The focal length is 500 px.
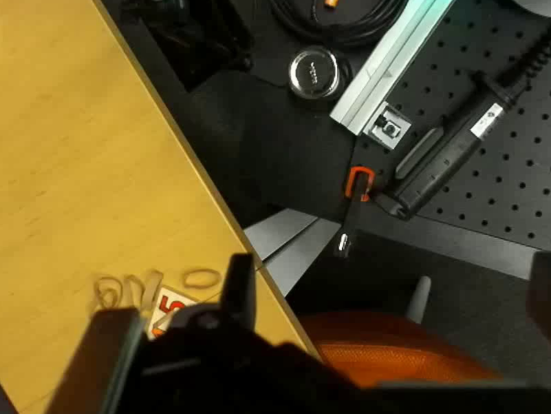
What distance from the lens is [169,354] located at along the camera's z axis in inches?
4.31

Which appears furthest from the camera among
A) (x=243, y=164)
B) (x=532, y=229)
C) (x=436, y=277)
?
(x=436, y=277)

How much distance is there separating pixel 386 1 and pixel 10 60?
0.516 metres

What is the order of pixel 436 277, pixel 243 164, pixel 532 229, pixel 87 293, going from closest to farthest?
pixel 532 229, pixel 243 164, pixel 87 293, pixel 436 277

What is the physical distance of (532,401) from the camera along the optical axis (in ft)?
0.265

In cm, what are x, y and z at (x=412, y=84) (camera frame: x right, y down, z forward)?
(15.5, -13.9, 56.7)

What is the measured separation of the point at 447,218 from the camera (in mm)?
575

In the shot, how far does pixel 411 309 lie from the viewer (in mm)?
1243

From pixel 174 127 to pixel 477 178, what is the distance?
1.274ft

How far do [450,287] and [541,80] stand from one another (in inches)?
37.31

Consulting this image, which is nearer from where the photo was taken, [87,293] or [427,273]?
[87,293]

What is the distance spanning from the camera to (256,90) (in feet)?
2.066

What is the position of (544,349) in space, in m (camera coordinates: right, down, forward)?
(0.733, 0.389, 1.329)

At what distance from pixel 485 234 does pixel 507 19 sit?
0.235m

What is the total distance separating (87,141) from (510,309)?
1.162m

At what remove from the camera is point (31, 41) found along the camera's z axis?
2.332 ft

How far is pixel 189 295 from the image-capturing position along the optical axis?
0.687 metres

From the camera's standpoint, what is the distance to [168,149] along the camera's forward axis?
26.57 inches

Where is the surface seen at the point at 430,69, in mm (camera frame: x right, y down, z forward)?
(174, -153, 560)

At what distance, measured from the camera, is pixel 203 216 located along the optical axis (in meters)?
0.671

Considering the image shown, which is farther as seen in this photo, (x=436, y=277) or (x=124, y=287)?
(x=436, y=277)

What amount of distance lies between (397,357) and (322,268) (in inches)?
30.09
